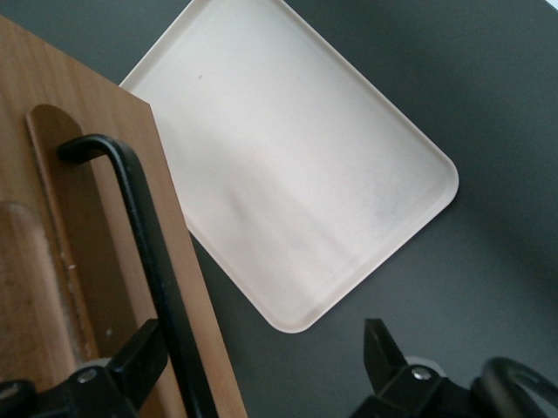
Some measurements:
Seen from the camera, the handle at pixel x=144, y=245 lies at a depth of 13.9 cm.
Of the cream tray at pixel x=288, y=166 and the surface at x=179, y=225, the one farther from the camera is the cream tray at pixel x=288, y=166.
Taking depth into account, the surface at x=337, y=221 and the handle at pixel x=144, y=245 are 27.5 cm apart.
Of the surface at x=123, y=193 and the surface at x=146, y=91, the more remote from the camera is the surface at x=146, y=91.
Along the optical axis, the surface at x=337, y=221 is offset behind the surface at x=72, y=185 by 22.9 cm.
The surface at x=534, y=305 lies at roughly 34.8 cm from the camera.
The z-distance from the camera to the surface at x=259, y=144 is 40.4 cm.
